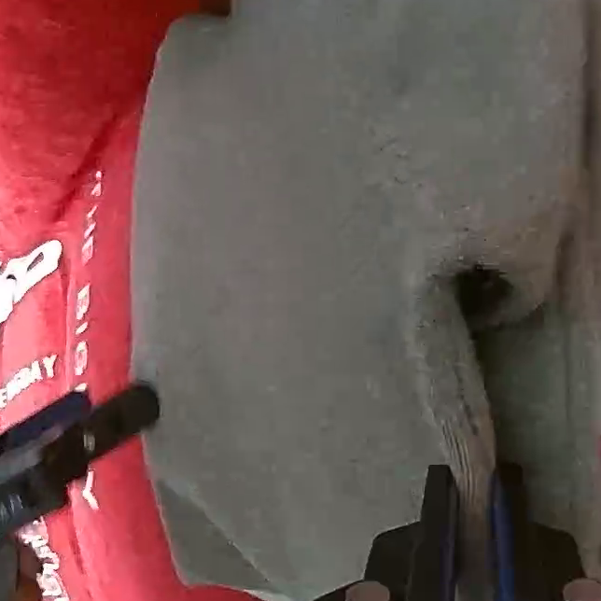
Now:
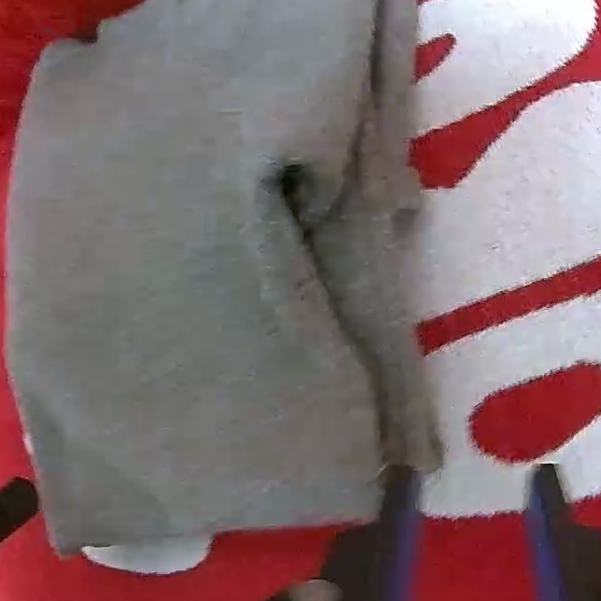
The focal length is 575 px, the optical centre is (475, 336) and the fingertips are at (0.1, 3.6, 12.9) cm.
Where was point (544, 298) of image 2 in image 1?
out of view
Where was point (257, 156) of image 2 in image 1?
[434, 223]
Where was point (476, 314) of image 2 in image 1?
out of view
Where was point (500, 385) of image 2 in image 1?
out of view
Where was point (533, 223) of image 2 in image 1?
out of view
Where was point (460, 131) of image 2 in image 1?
out of view
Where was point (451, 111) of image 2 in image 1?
out of view
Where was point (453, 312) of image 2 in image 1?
out of view
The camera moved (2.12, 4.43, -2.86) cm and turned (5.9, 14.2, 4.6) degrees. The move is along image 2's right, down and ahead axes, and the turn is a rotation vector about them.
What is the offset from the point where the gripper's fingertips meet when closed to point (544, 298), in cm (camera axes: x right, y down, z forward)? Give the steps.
In image 1: out of view, so can't triangulate
Depth by eye ≈ 16.9 cm
Right of the camera = (x − centre x) × depth / focal length = (544 − 475) × 16.9 / 575 = 2.0 cm
Down from the camera = (y − centre y) × depth / focal length = (298 − 336) × 16.9 / 575 = -1.1 cm
Offset = (right, down, depth) − fingertips = (2.0, -1.1, 16.9) − (0.1, 3.6, 12.9) = (1.9, -4.7, 4.0) cm
If I closed now, would that point be between the fingertips? no
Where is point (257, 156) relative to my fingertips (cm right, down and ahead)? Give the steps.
In image 1: (434, 223)
Lens distortion: too large to triangulate
Depth by eye ≈ 17.6 cm
Right of the camera ≈ -7.3 cm
Down from the camera ≈ -6.0 cm
Offset = (right, down, depth) − fingertips = (-7.3, -6.0, 17.6) − (0.1, 3.6, 12.9) = (-7.4, -9.6, 4.7) cm
If I closed now, would that point be between the fingertips? no
